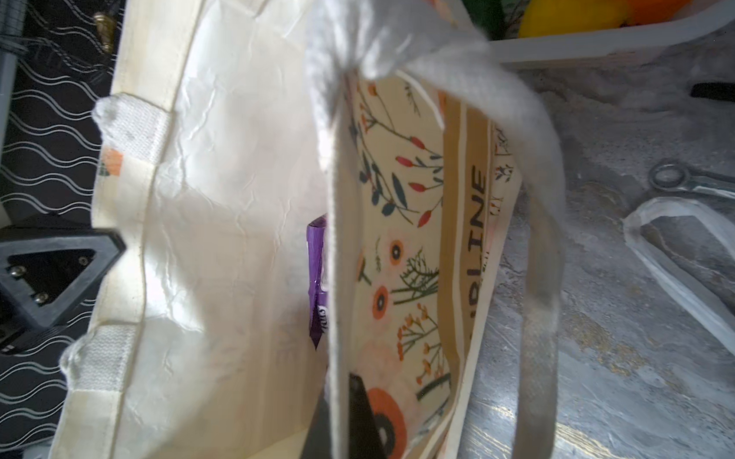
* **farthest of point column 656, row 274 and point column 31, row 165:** point column 31, row 165
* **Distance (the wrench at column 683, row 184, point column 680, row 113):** 0.058 m
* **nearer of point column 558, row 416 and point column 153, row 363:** point column 153, row 363
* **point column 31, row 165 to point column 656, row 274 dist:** 0.827 m
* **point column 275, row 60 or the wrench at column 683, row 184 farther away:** the wrench at column 683, row 184
